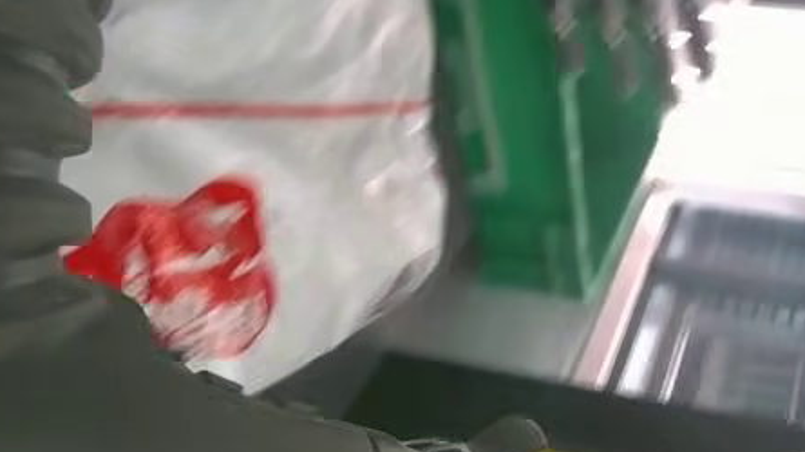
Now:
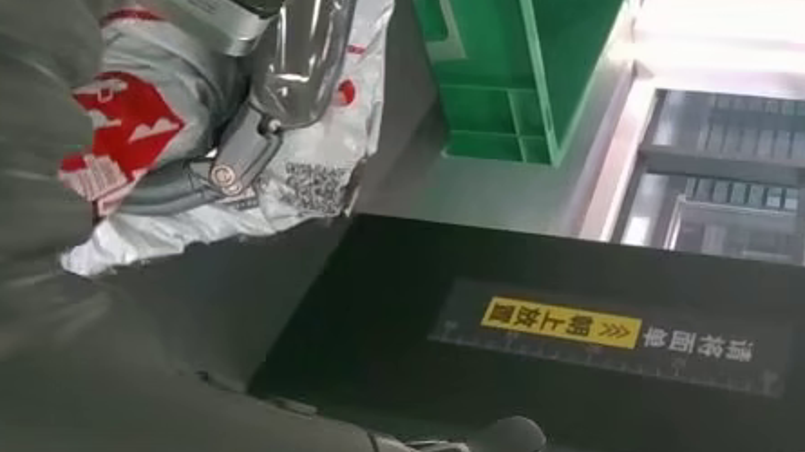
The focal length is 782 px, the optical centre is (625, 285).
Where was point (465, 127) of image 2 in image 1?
[498, 256]
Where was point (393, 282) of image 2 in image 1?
[418, 428]
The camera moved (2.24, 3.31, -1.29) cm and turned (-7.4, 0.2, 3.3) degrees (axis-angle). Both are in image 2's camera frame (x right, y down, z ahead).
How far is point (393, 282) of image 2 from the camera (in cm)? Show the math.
Match in image 1: (418, 428)
Lens distortion: small
With the camera's turn undone = (418, 428) rotated by (7.4, -0.2, -3.3) degrees = (424, 337)
Shift in y = 337 - 282 = 55 px
Pixels from centre = 337 - 285 = 52 px
Depth = (focal length × move down - pixels from centre × move ahead) / shift = (782 × 3.31 - 52 × (-1.29)) / 55 = (2588.42 - (-67.08)) / 55 = 2655.5 / 55 = 48.3 cm
